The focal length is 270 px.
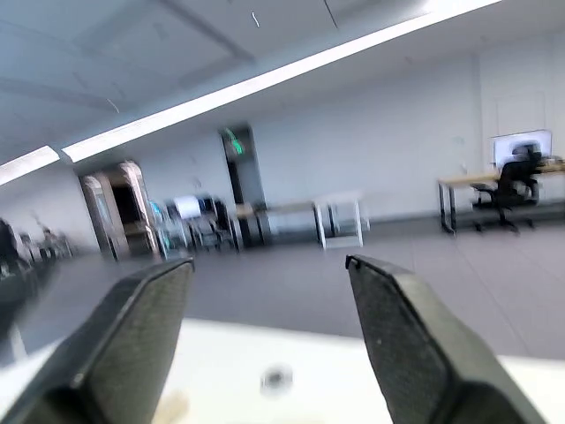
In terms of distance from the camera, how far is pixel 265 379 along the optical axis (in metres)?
0.382

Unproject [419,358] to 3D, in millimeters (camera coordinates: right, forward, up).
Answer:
(30, 58, -28)

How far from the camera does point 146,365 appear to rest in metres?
0.067

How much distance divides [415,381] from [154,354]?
6.3cm

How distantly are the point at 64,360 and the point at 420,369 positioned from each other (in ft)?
0.241

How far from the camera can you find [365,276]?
85 mm

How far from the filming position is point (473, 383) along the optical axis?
1.88 inches

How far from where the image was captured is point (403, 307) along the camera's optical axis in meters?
0.063

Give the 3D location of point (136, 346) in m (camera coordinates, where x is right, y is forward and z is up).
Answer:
(-0.034, 0.063, -0.027)

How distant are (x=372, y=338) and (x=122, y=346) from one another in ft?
0.213

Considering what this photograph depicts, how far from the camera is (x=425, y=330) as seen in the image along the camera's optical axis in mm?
57

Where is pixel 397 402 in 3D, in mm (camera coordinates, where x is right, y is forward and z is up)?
(29, 66, -42)

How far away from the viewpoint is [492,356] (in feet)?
0.177

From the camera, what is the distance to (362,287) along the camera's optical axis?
0.087 metres

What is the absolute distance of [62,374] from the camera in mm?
50

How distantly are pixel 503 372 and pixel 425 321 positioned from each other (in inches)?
0.61
